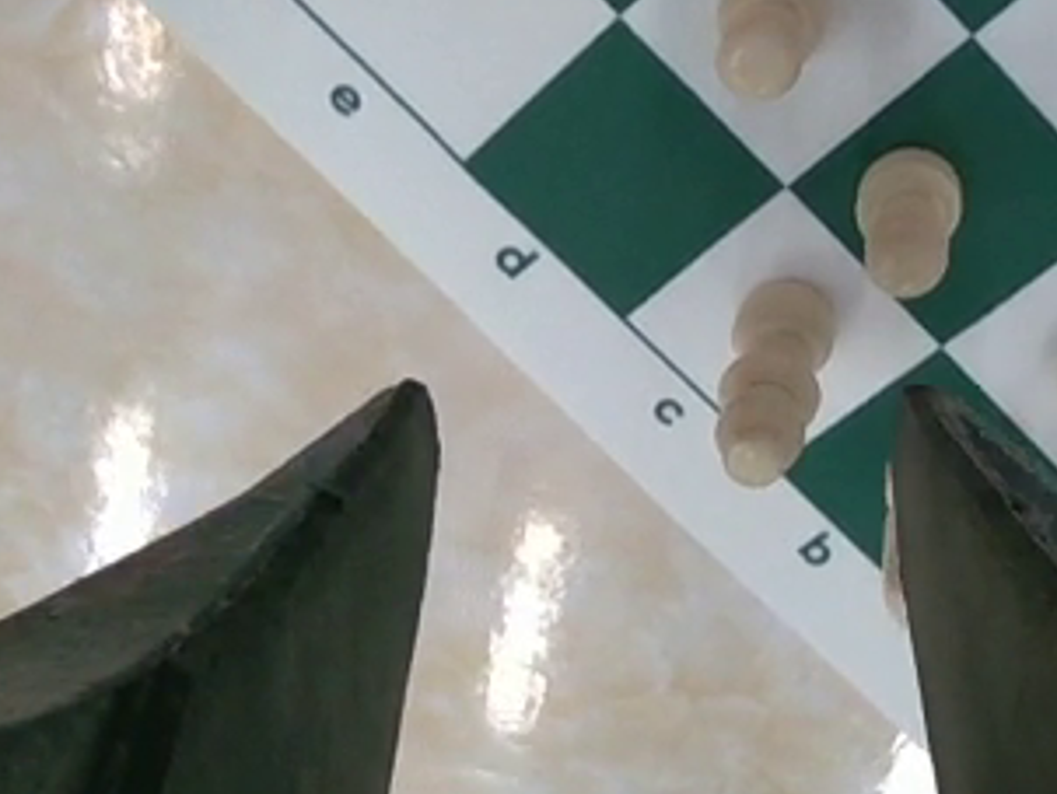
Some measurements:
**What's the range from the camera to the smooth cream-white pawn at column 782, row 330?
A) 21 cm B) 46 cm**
A)

